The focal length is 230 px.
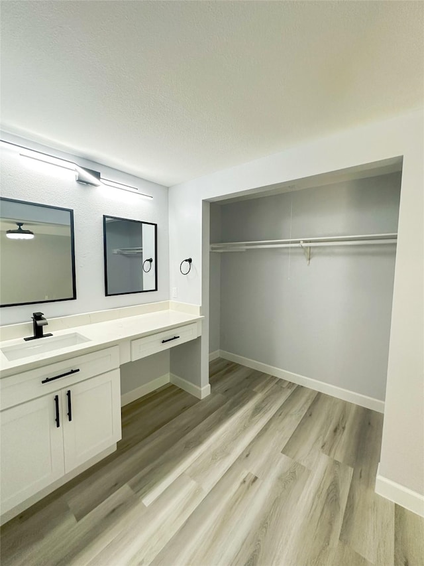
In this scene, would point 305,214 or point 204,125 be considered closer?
point 204,125

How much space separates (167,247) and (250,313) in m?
1.46

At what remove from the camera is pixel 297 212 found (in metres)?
2.79

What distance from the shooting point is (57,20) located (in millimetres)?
881

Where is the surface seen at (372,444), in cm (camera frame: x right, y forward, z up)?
(134, 194, -135)

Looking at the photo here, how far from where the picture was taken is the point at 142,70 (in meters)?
1.11

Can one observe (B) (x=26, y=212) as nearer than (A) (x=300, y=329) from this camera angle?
Yes

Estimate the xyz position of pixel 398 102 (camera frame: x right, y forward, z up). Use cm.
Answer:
(105, 131, 101)

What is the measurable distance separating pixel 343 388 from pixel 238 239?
87.4 inches

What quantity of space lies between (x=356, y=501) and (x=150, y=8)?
271cm

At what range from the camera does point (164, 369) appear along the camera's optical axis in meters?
2.86

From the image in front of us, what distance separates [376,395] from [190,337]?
1987 millimetres

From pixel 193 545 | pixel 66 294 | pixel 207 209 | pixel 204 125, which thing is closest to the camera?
pixel 193 545

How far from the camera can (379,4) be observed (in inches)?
32.3

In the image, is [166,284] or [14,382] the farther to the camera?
[166,284]

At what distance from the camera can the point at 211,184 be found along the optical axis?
2379 millimetres

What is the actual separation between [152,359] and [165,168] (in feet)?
6.74

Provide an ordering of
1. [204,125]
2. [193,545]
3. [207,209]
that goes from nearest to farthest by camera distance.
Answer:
1. [193,545]
2. [204,125]
3. [207,209]

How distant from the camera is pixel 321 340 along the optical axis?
2688 millimetres

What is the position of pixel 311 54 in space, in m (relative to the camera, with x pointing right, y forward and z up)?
(0.44, 1.02, 0.99)

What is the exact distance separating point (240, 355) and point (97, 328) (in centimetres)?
211

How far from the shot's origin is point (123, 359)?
1.84 meters

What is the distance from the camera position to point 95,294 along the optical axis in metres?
2.21
